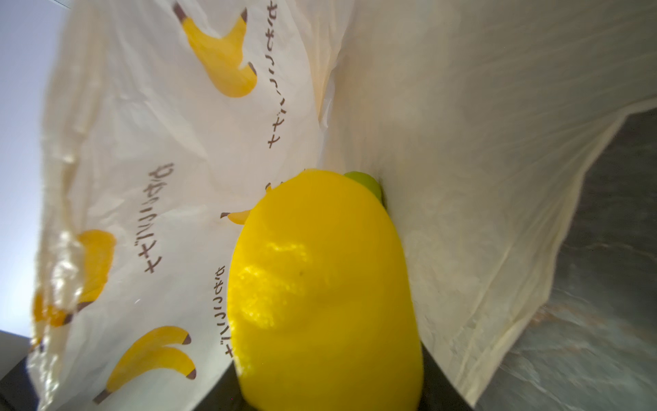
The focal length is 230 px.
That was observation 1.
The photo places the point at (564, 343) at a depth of 101 millimetres.
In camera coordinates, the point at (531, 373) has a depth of 115 millimetres.
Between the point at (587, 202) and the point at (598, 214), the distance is 5 millimetres.
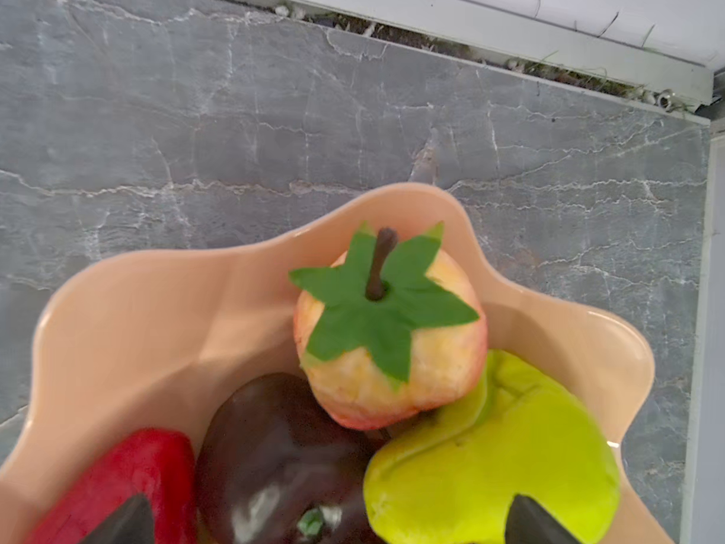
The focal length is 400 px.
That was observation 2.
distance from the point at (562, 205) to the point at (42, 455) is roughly 248 millimetres
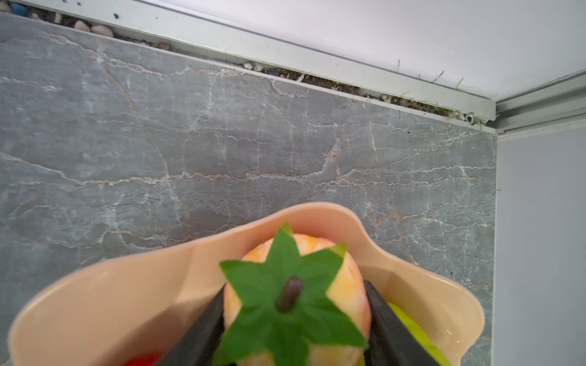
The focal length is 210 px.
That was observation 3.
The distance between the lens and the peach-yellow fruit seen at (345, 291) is 68 millimetres.
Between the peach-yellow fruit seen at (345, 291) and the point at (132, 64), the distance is 175 millimetres.
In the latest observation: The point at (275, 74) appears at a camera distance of 177 millimetres.
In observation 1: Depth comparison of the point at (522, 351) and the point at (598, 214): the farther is the point at (522, 351).
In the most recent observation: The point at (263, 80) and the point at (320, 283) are 136 millimetres apart.
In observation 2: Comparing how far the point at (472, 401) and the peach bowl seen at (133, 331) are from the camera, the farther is the point at (472, 401).
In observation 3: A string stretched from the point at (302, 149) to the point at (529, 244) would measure 280 millimetres.
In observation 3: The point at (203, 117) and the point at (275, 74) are 73 millimetres apart.
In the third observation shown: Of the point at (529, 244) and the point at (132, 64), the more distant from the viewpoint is the point at (529, 244).
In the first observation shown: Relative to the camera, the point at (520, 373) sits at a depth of 120 millimetres.
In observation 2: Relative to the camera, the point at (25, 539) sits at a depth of 100 millimetres.
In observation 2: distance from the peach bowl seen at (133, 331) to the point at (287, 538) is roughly 73 millimetres
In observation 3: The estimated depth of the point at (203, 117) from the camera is 143 millimetres.
